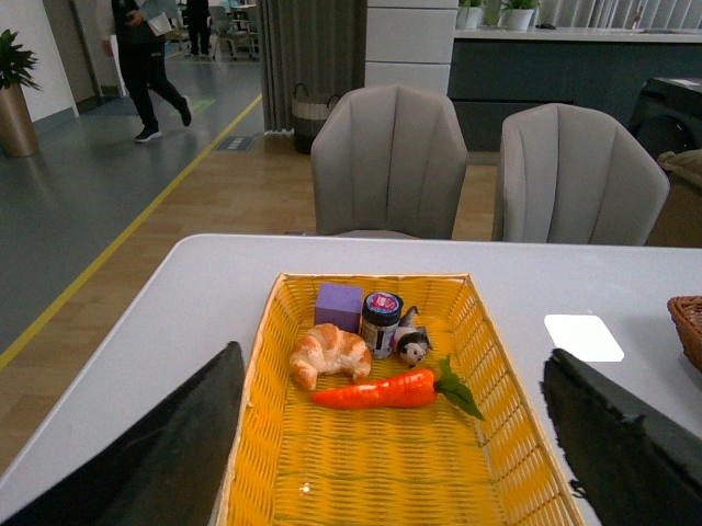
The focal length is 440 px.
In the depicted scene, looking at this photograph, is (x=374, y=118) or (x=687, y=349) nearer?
(x=687, y=349)

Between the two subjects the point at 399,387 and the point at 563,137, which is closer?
the point at 399,387

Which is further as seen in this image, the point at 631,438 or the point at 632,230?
the point at 632,230

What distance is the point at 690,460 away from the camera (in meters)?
0.066

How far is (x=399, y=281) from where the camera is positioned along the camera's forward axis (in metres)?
0.623

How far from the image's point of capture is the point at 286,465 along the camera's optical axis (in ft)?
1.413

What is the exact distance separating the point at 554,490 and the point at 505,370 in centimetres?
13.6

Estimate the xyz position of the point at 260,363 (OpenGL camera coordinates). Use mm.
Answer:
(-98, -103, -478)

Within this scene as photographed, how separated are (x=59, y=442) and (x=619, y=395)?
55.5cm

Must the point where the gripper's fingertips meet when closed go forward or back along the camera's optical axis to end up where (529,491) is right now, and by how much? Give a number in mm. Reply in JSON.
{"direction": "forward", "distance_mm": 285}

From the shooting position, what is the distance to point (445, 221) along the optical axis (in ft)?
3.984

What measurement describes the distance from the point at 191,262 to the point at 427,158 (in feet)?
2.283

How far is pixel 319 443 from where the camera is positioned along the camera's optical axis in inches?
17.87

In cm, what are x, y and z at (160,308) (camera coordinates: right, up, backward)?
(-29.2, -6.1, -67.0)

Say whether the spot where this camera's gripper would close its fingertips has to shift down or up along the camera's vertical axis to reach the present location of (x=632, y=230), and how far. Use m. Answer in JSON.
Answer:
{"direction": "up", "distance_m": 0.124}

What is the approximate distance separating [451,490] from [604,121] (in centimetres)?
108.0

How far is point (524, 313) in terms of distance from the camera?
2.185 ft

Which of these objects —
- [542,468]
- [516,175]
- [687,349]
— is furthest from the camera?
[516,175]

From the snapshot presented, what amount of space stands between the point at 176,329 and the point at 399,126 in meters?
0.837

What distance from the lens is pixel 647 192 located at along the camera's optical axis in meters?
1.115

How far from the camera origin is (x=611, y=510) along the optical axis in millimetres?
78

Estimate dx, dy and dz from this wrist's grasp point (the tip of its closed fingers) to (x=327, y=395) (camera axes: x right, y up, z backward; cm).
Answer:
(-3.5, -12.1, -39.0)

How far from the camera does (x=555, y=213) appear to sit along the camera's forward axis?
3.965 ft

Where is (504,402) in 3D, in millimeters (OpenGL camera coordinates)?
(162, -141, -459)

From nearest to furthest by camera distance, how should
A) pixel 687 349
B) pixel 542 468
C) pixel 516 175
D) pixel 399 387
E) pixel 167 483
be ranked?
1. pixel 167 483
2. pixel 542 468
3. pixel 399 387
4. pixel 687 349
5. pixel 516 175

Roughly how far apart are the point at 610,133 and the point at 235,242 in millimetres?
984

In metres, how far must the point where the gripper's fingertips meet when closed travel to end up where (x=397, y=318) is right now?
0.429
